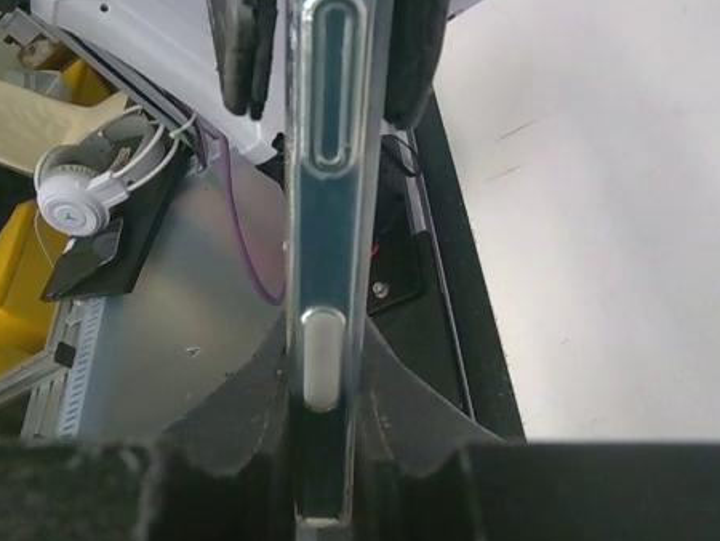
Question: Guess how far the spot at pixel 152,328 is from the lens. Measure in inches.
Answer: Approx. 28.1 in

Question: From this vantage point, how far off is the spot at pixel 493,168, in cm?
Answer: Approx. 54.0 cm

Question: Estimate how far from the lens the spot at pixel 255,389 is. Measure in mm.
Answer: Approx. 96 mm

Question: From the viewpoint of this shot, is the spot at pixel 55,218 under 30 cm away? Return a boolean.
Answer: False

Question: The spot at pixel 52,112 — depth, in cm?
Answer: Approx. 227.6 cm

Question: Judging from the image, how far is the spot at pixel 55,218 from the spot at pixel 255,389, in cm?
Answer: Approx. 83.4 cm

